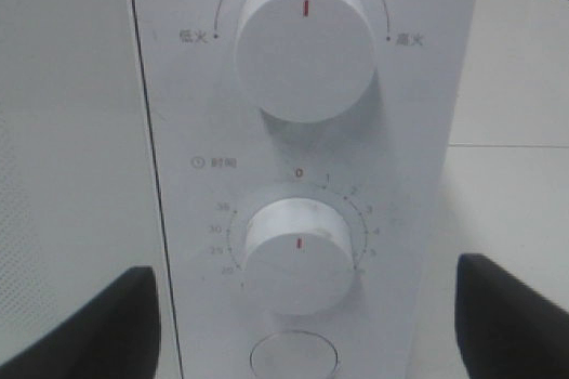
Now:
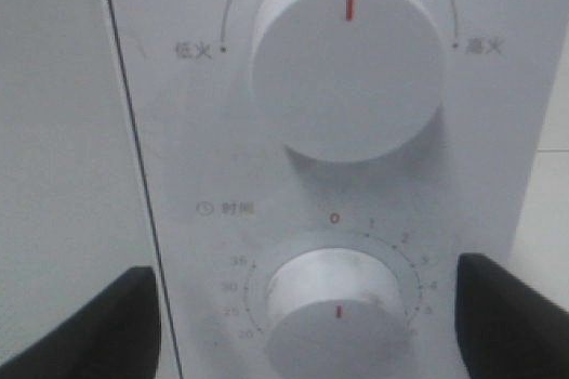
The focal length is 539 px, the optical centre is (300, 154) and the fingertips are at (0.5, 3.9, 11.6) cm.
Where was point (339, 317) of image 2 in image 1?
[299, 247]
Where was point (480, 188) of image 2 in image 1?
[411, 151]
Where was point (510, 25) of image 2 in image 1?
[427, 24]
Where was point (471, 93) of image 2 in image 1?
[400, 75]
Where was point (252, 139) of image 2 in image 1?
[236, 106]
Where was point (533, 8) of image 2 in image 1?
[445, 12]
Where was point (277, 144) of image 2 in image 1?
[255, 111]
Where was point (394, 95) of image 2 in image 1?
[338, 72]
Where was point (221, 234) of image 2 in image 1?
[210, 184]
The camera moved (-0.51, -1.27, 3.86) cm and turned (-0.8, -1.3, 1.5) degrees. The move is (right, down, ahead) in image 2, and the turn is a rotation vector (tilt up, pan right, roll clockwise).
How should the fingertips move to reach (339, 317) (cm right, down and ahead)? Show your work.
Match in image 1: (299, 247)
Lens distortion: small
With the camera's turn undone = (299, 247) rotated by (0.8, 1.3, -1.5) degrees = (314, 239)
Shift in y = 239 - 317 = -78 px
Pixels from centre = 239 - 154 = 85 px
Depth = (focal length * move down - pixels from centre * move ahead) / shift = (539 * (-1.27) - 85 * 3.86) / (-78) = (-684.53 - 328.1) / (-78) = -1012.63 / (-78) = 13.0 cm
Right of the camera = (x - centre x) * depth / focal length = (339 - 300) * 13.0 / 539 = 0.9 cm
Down from the camera = (y - centre y) * depth / focal length = (317 - 154) * 13.0 / 539 = 3.9 cm
From the fingertips = (right, down, depth) - fingertips = (0.9, 3.9, 13.0) - (0.5, 3.9, 11.6) = (0.4, 0.0, 1.4) cm
Between the fingers? maybe
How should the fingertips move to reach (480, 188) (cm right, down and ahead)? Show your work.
Match in image 1: (411, 151)
Lens distortion: small
With the camera's turn undone = (411, 151) rotated by (0.8, 1.3, -1.5) degrees = (424, 140)
Shift in x = 424 - 480 = -56 px
Pixels from centre = 424 - 300 = 124 px
Depth = (focal length * move right - pixels from centre * move ahead) / shift = (539 * (-0.51) - 124 * 3.86) / (-56) = (-274.89 - 478.64) / (-56) = -753.53 / (-56) = 13.5 cm
Right of the camera = (x - centre x) * depth / focal length = (480 - 300) * 13.5 / 539 = 4.5 cm
Down from the camera = (y - centre y) * depth / focal length = (188 - 154) * 13.5 / 539 = 0.9 cm
From the fingertips = (right, down, depth) - fingertips = (4.5, 0.9, 13.5) - (0.5, 3.9, 11.6) = (4.0, -3.0, 1.9) cm
Between the fingers? no
